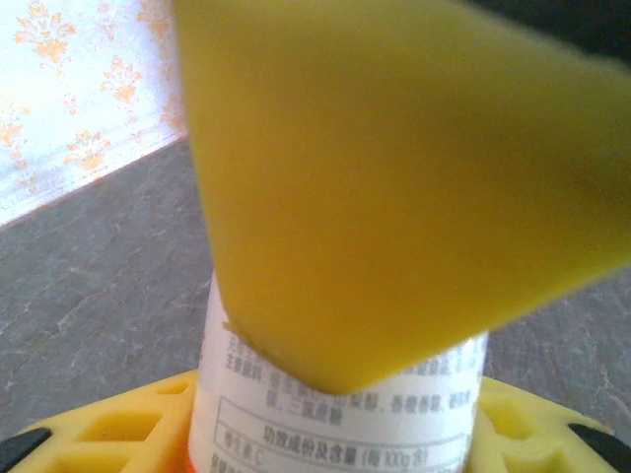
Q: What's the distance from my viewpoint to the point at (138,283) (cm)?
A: About 34.1 centimeters
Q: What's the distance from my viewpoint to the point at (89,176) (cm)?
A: About 46.1 centimeters
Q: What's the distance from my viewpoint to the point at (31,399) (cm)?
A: About 25.4 centimeters
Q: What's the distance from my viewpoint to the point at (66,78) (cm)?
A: About 40.3 centimeters
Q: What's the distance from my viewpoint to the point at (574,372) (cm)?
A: About 29.1 centimeters
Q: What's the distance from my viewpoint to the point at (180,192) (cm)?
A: About 45.5 centimeters
